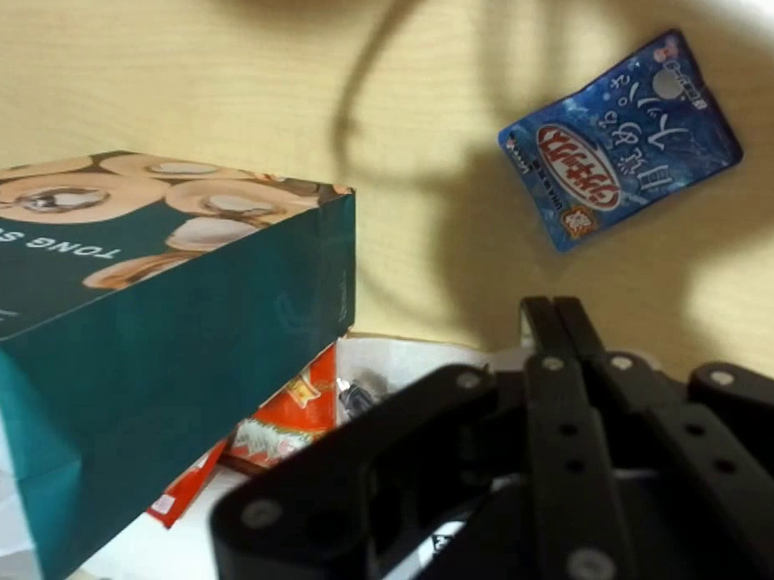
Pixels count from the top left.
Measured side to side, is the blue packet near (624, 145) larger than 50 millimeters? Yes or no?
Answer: yes
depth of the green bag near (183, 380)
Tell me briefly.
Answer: 284 millimeters, roughly.
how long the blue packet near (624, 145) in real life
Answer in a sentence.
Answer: I'd guess 119 millimeters.
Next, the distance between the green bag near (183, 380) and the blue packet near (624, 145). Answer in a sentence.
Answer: My estimate is 273 millimeters.
